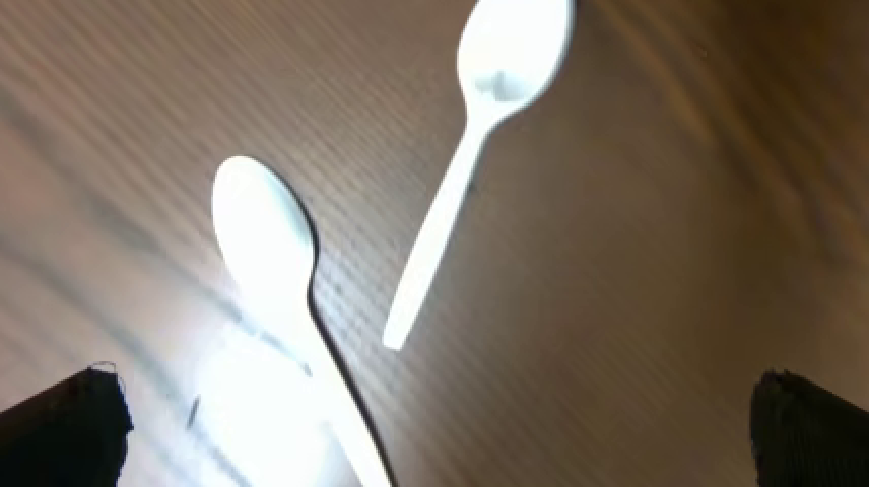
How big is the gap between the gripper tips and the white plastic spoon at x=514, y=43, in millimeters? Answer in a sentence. The gap between the jaw tips and the white plastic spoon at x=514, y=43 is about 183 mm.
